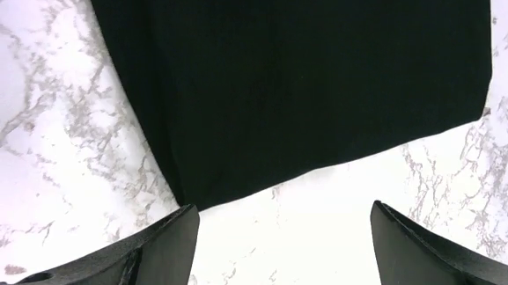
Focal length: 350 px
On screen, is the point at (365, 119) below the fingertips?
no

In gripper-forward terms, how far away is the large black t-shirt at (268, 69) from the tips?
approximately 12.2cm

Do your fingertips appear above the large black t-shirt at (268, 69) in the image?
no

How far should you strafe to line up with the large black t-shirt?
1.0cm left

